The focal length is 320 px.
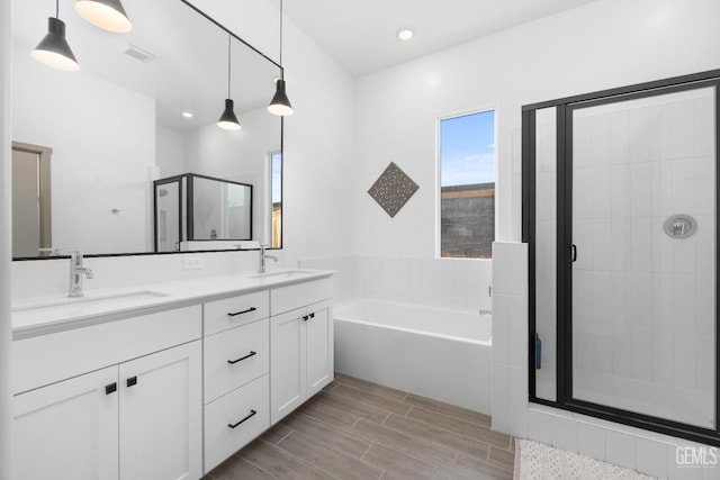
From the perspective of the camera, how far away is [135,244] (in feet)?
5.41

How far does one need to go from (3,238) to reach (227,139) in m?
2.08

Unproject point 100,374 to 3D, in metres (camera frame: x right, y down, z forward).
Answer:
(-0.90, 0.47, 1.09)

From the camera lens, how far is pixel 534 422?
1.80 meters

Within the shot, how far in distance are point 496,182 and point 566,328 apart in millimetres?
1411

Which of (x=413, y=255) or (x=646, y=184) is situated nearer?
(x=646, y=184)

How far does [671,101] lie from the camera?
1.78 meters

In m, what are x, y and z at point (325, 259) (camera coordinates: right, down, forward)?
(-0.33, 0.18, 3.04)

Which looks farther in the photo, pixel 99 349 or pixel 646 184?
pixel 646 184

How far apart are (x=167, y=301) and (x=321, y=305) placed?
1.06 m

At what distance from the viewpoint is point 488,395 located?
2.03 metres

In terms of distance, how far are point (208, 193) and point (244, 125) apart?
22.7 inches

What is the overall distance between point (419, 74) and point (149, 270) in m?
2.89

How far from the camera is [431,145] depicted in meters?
3.09

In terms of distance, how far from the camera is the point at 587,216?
1908 millimetres

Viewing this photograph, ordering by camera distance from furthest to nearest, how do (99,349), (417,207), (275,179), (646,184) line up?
(417,207) > (275,179) > (646,184) > (99,349)

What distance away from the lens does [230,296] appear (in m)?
1.53

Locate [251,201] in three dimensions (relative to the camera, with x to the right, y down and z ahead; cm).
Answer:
(-80, -28, 233)

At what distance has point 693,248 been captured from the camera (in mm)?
1793

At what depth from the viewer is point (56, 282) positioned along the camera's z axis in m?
1.38

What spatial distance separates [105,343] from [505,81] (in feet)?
10.5

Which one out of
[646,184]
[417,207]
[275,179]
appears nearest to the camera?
[646,184]

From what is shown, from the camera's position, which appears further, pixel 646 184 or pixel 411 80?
pixel 411 80
